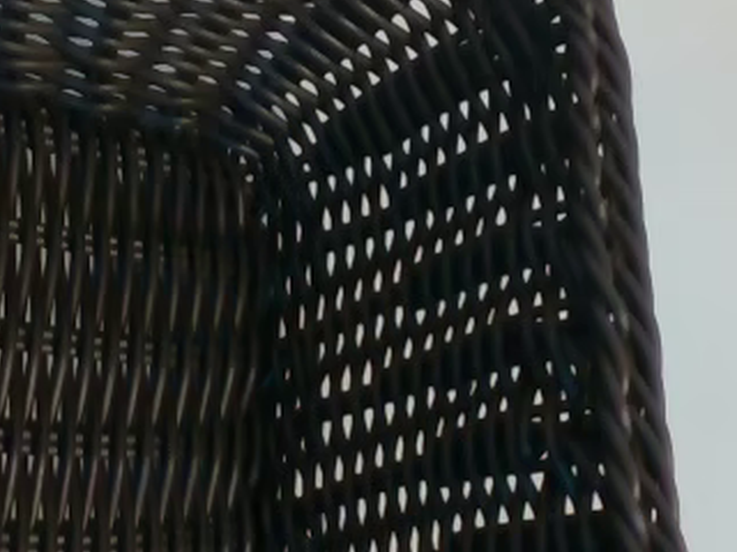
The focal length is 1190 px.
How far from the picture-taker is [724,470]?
34.3cm

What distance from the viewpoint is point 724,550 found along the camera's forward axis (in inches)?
13.24

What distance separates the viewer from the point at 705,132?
1.217 feet

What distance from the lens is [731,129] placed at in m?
0.377

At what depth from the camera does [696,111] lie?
0.371m

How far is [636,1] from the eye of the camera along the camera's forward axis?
36.7 cm

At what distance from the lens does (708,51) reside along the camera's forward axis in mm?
379
